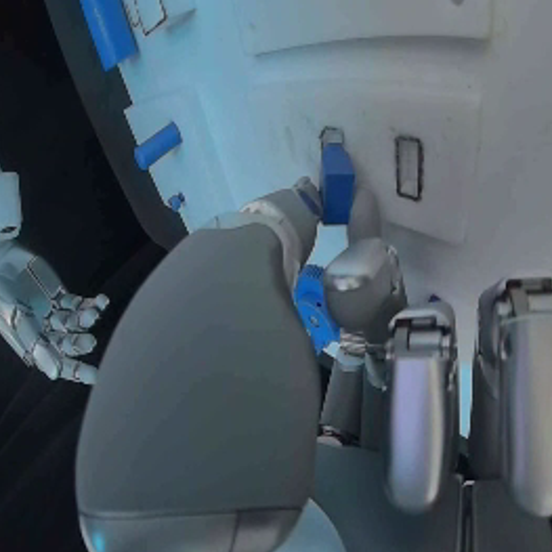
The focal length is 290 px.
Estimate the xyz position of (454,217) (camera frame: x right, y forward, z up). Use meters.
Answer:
(0.073, 0.103, 0.020)

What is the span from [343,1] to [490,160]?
0.07 meters

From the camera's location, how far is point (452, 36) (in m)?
0.07

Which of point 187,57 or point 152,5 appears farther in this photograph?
point 187,57

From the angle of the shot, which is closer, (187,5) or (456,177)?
(456,177)

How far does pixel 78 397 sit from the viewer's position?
78.7 cm

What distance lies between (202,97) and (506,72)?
18.1 cm

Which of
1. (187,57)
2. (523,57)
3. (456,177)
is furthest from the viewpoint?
(187,57)

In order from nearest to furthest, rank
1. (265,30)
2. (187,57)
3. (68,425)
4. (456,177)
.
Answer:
1. (456,177)
2. (265,30)
3. (187,57)
4. (68,425)

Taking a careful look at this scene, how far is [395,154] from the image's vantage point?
0.352 feet

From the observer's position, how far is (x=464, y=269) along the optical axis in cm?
11.8

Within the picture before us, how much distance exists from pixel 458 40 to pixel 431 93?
1.8 centimetres

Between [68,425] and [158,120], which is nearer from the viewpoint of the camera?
[158,120]

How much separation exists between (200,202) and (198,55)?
113 mm

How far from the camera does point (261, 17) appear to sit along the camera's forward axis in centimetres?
11.2

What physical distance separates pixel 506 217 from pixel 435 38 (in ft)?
0.20

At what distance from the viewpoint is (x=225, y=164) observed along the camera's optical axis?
214 millimetres

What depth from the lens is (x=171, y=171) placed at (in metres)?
0.27

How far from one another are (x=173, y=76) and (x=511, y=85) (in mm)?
215

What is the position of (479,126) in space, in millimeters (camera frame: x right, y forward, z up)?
(69, 79, 42)

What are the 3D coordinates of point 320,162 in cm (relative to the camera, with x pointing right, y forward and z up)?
(2.2, 14.0, 4.6)

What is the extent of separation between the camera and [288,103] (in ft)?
0.44

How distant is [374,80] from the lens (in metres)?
0.10
